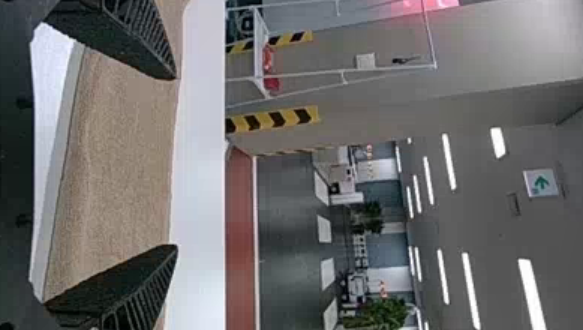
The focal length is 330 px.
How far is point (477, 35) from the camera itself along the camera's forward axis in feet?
6.929

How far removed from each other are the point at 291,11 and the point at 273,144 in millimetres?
1088

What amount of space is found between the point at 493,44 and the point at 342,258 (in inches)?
365.41

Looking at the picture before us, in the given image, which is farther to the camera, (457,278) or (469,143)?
(457,278)

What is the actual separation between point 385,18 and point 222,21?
1.937 m

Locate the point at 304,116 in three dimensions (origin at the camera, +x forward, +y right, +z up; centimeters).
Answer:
(232.3, 9.9, 34.8)

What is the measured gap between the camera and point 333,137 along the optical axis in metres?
2.694

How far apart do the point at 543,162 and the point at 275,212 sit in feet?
9.090

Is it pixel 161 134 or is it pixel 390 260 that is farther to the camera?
pixel 390 260

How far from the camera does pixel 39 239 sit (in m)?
0.302

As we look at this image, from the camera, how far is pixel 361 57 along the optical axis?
2284 mm

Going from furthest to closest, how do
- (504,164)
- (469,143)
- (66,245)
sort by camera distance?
(469,143) → (504,164) → (66,245)

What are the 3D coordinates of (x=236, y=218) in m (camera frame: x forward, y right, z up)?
(2.723, -0.455, -0.440)

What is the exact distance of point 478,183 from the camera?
4.652 metres

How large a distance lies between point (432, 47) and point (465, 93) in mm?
375

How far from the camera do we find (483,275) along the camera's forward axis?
4859mm

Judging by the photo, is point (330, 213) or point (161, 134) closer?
point (161, 134)

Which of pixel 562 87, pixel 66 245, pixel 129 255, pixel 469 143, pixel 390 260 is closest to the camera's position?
pixel 66 245

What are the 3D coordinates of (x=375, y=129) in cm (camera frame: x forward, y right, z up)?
(258.6, 67.6, 28.3)

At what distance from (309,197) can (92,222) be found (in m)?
5.865

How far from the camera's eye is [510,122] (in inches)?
99.27

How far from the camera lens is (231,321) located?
8.065 ft

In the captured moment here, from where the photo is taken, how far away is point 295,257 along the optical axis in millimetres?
4669
